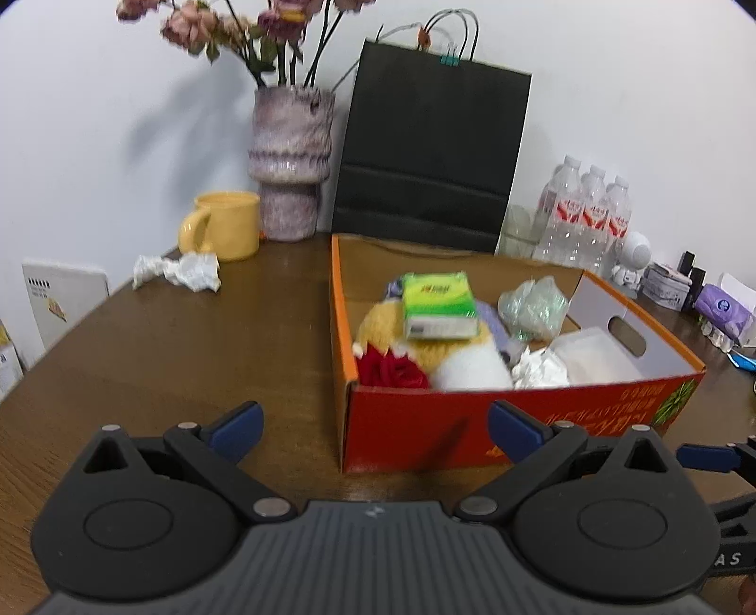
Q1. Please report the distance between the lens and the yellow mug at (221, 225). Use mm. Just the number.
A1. 415

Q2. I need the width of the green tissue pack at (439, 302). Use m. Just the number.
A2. 0.048

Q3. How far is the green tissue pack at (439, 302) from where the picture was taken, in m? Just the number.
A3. 0.237

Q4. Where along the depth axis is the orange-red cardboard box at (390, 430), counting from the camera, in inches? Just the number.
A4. 6.7

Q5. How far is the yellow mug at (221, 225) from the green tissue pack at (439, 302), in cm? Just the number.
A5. 31.9

